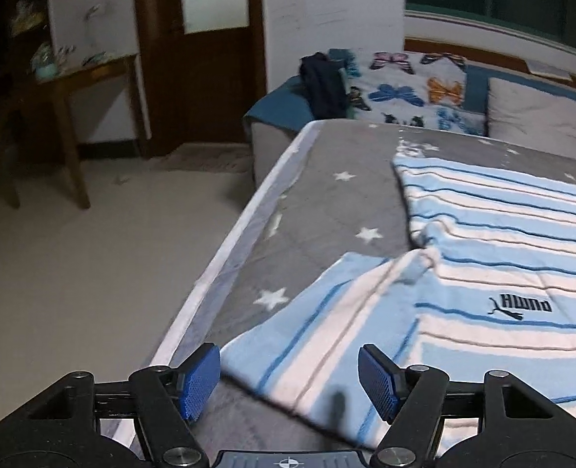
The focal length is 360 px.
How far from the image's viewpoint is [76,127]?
8.112 ft

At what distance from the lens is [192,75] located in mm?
2349

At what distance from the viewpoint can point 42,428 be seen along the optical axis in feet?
0.192

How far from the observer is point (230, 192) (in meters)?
1.926

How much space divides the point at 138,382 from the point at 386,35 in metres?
2.110

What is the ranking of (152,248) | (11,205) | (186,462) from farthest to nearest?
(11,205) → (152,248) → (186,462)

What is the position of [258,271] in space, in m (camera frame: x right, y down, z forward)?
(-0.021, 0.027, 0.266)

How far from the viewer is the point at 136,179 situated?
2.168 m

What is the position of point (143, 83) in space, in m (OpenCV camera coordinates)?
(-0.955, -1.020, 2.173)

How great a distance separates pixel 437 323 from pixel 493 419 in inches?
5.98

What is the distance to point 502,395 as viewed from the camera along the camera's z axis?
2.96 inches

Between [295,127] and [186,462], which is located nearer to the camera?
[186,462]

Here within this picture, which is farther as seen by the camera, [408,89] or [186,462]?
[408,89]

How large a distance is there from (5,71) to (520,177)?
471.1cm

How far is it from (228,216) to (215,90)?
3.728 ft

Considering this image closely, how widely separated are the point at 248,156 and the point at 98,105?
1.229 meters

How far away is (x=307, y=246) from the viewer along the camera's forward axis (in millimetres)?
292

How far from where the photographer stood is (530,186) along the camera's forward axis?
1.218ft

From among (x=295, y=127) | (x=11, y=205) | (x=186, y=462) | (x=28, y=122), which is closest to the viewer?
(x=186, y=462)

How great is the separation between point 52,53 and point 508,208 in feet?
9.148

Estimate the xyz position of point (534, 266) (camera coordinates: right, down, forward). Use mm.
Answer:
(199, 22, 248)

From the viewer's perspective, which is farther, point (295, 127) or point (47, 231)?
point (47, 231)

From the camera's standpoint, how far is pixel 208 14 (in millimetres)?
2145
